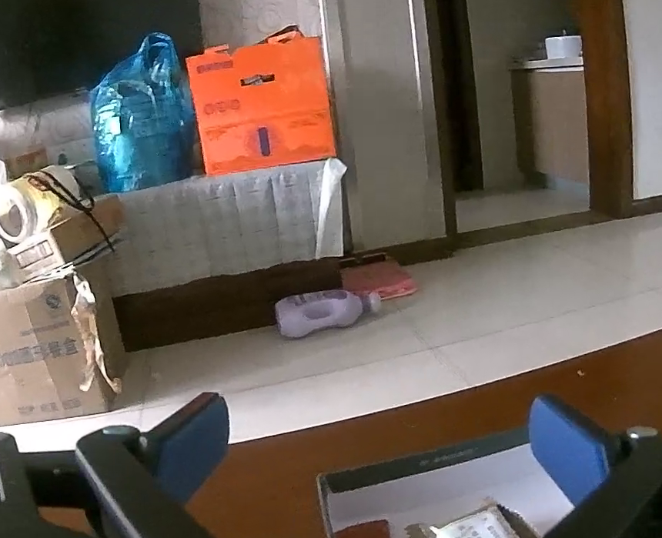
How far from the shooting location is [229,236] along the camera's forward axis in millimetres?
1723

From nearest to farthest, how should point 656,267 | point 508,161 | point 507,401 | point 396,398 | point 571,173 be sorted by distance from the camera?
point 507,401, point 396,398, point 656,267, point 571,173, point 508,161

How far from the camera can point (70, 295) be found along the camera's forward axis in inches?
51.05

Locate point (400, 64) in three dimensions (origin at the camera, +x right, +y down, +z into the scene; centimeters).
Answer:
(25.7, -77.9, 207.4)

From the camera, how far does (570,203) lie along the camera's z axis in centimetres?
290.0

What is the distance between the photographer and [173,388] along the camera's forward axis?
148.1 centimetres

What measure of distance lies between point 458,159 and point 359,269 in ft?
5.775

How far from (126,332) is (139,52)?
89.7 centimetres

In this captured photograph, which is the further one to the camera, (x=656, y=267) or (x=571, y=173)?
(x=571, y=173)

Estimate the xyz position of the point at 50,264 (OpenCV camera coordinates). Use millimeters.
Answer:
(-693, -10, 1294)

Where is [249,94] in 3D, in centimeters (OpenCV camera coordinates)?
(-24.3, -51.1, 162.3)

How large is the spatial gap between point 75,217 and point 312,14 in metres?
1.191

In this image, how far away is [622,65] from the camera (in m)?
2.298

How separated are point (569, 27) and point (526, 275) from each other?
92.81 inches

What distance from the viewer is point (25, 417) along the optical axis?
1.365 m

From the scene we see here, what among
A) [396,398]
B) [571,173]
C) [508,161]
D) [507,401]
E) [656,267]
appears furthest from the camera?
[508,161]

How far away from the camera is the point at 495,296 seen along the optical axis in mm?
1819

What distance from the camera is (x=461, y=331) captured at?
1596 millimetres

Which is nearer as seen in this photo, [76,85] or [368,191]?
[76,85]

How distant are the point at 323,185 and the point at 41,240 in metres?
0.838

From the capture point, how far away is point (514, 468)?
33.6cm

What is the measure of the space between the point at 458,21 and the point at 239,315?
8.136ft

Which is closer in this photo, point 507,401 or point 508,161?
point 507,401
